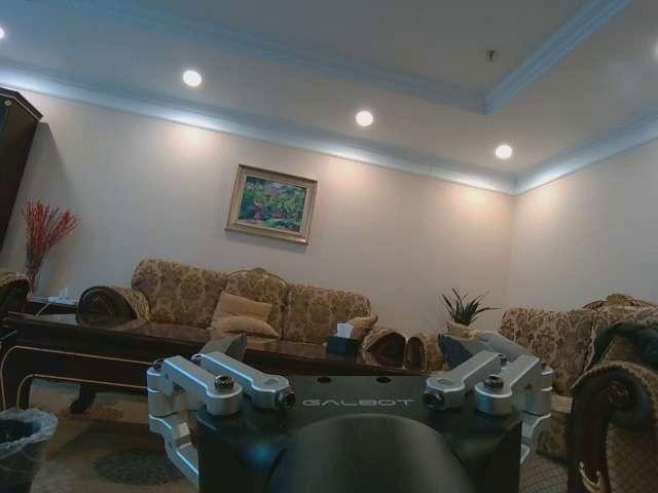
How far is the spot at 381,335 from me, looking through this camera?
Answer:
9 ft
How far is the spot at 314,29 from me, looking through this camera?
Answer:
9 ft
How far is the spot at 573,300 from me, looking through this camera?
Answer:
11 ft
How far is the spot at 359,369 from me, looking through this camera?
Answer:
5 ft
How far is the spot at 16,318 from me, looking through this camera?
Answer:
5 ft
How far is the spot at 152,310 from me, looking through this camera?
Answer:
11 ft
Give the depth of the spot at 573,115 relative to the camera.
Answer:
10 ft
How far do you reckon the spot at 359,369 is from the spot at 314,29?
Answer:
8 ft
